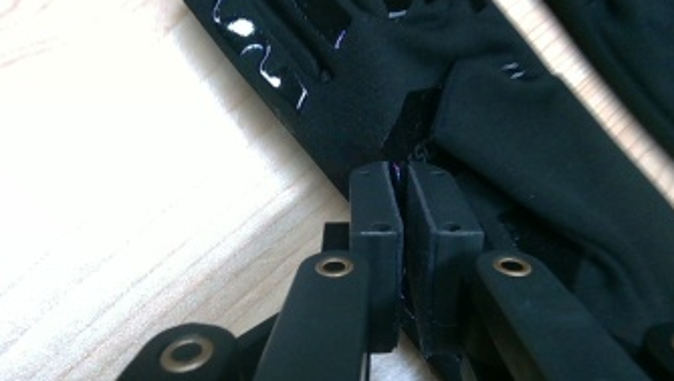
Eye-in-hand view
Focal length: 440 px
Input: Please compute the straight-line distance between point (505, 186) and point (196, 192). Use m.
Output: Straight line: 0.083 m.
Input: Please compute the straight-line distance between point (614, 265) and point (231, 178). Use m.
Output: Straight line: 0.111 m.
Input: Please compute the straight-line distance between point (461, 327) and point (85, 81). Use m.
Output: Straight line: 0.110 m.
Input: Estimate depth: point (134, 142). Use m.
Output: Somewhere near 0.115 m.
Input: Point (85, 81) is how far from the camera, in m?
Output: That's 0.118 m.
